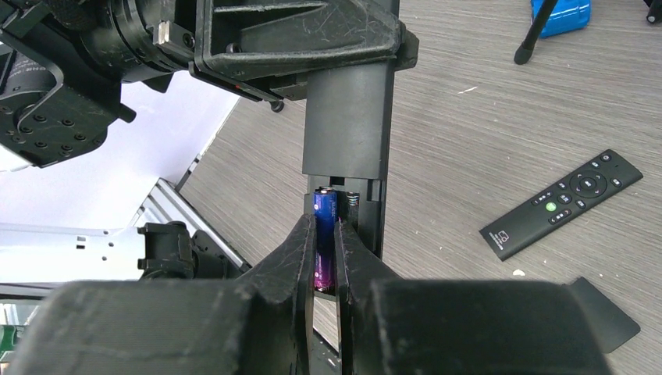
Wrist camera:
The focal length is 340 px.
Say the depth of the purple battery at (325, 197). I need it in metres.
Roughly 0.139 metres from the viewpoint.

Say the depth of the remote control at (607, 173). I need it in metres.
Roughly 0.325 metres from the viewpoint.

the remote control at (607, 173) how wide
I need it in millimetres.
My estimate is 38 millimetres.

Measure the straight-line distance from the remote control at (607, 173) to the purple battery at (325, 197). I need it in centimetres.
Around 32.9 centimetres.

